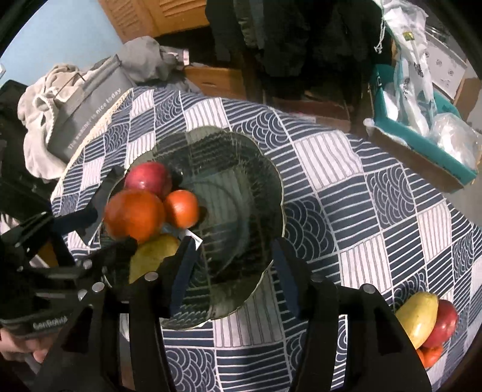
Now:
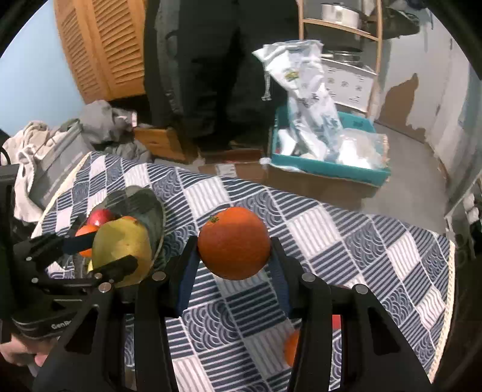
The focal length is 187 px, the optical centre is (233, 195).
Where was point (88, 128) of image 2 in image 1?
[128, 64]
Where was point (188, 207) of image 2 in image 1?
[302, 170]
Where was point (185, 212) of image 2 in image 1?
[296, 177]
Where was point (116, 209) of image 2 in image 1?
[172, 161]
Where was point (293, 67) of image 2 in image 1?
[408, 27]
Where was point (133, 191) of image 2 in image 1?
[200, 135]
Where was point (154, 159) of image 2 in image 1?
hidden
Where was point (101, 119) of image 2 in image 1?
[146, 54]
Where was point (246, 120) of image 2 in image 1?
[339, 69]
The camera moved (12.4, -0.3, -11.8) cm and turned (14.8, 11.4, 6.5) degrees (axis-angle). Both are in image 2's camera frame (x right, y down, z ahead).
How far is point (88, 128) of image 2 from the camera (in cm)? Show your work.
Same point in image 1: (128, 64)
Lens distortion: too large to triangulate
Depth by eye ≈ 63.4 cm
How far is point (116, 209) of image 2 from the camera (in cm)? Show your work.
Same point in image 1: (172, 161)
Lens distortion: too large to triangulate
Depth by eye ≈ 38.4 cm
